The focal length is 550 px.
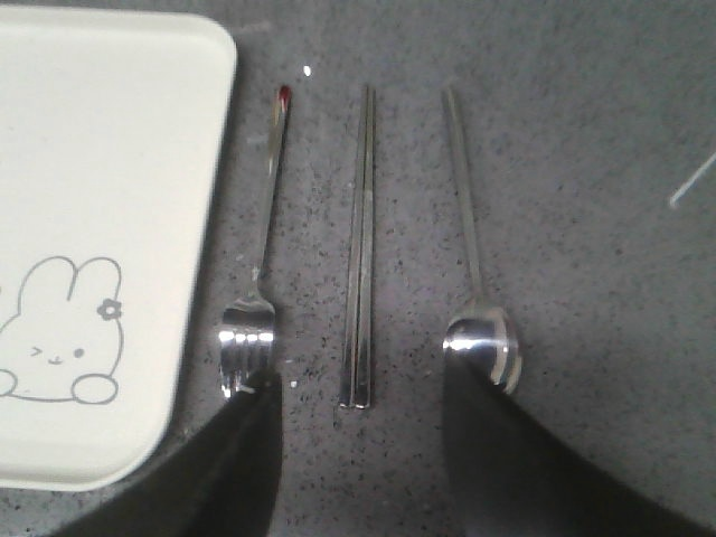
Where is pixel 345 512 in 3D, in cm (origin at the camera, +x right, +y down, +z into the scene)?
(-0.4, 11.0, 23.6)

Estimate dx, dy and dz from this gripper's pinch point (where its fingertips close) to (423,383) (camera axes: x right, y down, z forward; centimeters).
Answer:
(2.9, 2.8, 14.1)

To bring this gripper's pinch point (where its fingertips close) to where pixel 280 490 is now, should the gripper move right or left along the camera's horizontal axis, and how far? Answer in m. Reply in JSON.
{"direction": "left", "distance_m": 0.035}

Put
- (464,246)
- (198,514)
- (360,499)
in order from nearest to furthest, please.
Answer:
(198,514) < (360,499) < (464,246)

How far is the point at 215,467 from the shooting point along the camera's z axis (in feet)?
0.253

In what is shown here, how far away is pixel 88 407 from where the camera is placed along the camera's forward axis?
0.248 metres

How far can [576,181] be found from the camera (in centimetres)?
30.3

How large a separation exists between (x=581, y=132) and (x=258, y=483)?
28.7cm

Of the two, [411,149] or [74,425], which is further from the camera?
[411,149]

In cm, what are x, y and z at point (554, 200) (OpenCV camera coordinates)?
(10.7, -2.9, 29.8)

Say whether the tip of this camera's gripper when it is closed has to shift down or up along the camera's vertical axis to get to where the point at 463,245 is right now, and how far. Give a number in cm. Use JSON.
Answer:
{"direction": "up", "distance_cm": 3.7}

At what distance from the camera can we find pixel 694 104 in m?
0.326

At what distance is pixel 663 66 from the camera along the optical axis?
337 mm

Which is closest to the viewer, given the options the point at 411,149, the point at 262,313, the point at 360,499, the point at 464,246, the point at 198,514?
the point at 198,514

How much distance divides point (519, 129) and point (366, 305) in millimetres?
139

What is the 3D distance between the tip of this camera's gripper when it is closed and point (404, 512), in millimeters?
144

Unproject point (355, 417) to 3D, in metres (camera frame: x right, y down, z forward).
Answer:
(0.000, 0.074, 0.251)

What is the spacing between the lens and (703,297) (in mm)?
278

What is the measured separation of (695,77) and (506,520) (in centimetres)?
34.8

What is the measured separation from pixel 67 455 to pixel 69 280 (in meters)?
0.083

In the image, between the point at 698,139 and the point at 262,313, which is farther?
the point at 698,139

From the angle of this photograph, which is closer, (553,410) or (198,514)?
(198,514)

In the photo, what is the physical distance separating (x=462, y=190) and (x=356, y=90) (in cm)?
9.0

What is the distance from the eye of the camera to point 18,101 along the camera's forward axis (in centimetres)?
31.5

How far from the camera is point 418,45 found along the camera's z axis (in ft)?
1.120

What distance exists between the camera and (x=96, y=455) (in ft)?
0.787

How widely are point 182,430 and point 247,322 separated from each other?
0.179 ft
